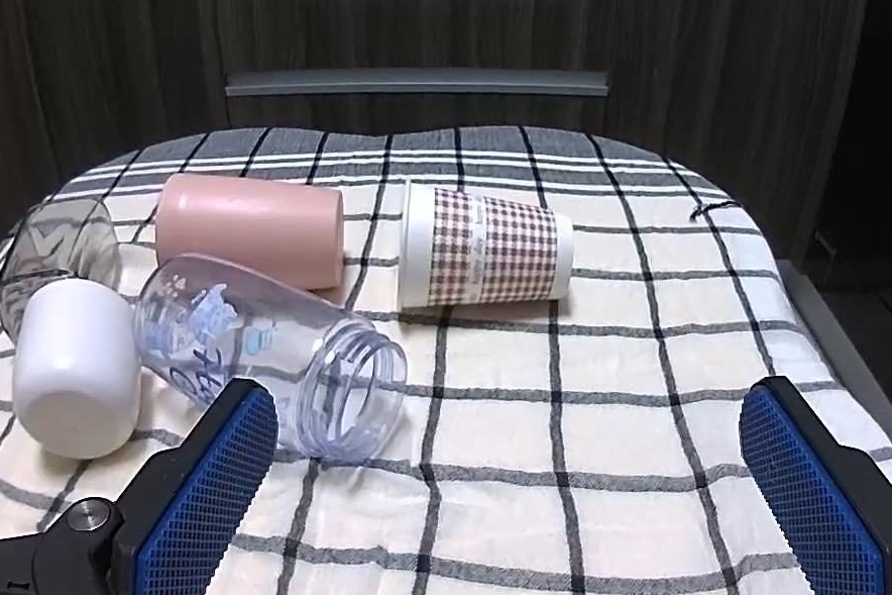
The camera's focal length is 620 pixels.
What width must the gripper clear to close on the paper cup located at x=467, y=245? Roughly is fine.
0.06 meters
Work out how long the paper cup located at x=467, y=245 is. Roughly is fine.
0.09 meters
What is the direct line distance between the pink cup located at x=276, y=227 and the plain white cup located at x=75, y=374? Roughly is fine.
0.14 meters
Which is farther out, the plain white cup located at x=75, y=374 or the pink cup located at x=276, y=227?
the pink cup
